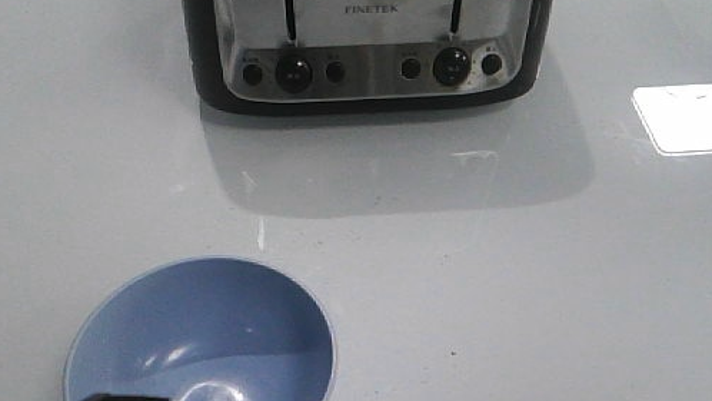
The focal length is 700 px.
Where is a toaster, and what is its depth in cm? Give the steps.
Position in the image: (280, 46)
Edges: (189, 46), (541, 46)
Span in the image = 541 − 189 = 352 px
True span ≈ 25.3 cm
Depth = focal length × true span ÷ span in the image = 700 × 25.3 ÷ 352 = 50.3 cm
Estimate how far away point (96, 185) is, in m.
0.511
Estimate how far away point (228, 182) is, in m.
0.513
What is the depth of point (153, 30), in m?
0.631
